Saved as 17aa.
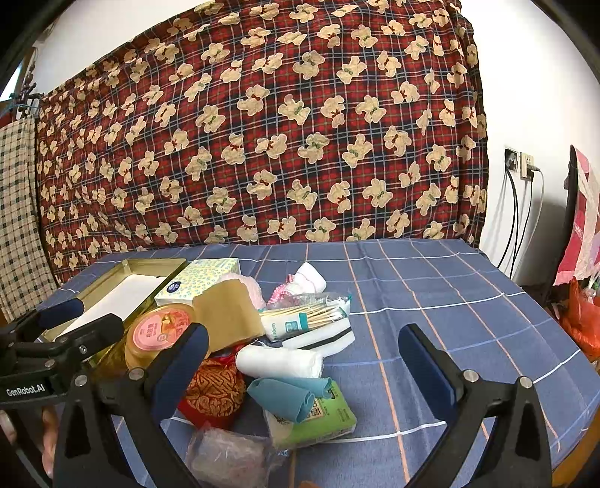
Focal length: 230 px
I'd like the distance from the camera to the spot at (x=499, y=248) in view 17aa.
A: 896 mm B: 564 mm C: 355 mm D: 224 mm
B
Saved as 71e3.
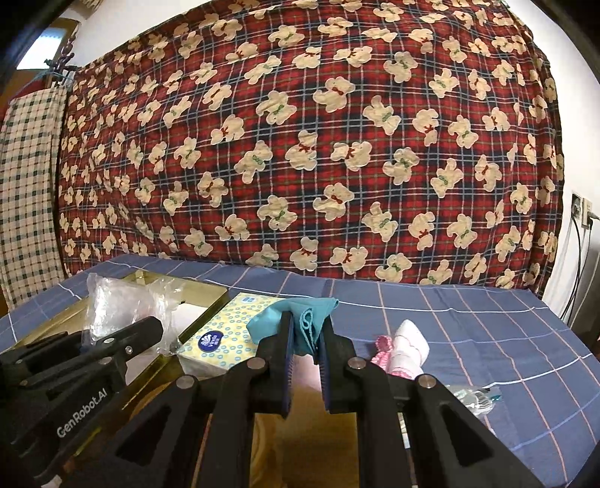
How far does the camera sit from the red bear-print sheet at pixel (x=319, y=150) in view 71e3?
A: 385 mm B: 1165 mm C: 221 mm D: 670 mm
A
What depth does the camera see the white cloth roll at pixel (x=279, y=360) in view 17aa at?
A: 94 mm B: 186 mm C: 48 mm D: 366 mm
B
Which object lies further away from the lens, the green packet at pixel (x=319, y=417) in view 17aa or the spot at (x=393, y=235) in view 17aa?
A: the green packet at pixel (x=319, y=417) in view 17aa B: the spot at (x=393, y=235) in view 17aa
B
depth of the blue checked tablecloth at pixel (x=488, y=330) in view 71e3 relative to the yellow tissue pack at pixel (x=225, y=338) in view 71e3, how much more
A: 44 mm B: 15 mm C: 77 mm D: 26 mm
C
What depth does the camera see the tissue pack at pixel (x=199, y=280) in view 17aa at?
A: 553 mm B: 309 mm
B
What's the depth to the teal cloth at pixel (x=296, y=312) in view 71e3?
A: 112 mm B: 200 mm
A
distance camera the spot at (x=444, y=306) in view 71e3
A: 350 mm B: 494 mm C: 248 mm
A
